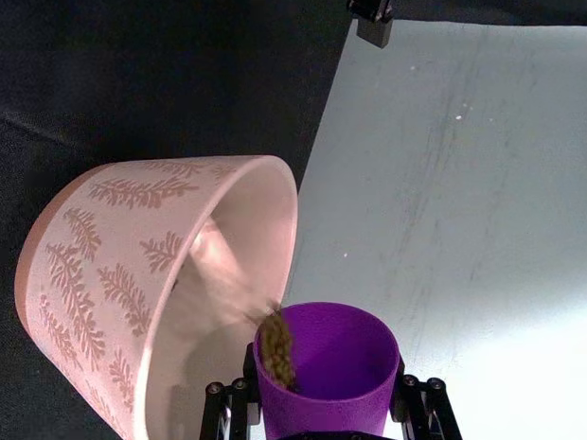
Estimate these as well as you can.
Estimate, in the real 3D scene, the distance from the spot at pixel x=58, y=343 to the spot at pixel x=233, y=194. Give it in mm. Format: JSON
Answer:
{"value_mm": 105}
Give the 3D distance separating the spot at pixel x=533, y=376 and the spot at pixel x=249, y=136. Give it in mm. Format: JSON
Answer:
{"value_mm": 657}
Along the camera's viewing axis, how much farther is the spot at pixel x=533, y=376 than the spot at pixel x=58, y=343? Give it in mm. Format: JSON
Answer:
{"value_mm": 509}
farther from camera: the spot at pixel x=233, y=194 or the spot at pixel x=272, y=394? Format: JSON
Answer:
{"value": "spot at pixel x=233, y=194"}
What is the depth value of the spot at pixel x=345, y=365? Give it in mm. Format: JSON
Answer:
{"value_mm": 164}
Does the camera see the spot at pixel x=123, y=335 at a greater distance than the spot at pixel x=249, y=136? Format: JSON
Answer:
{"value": false}
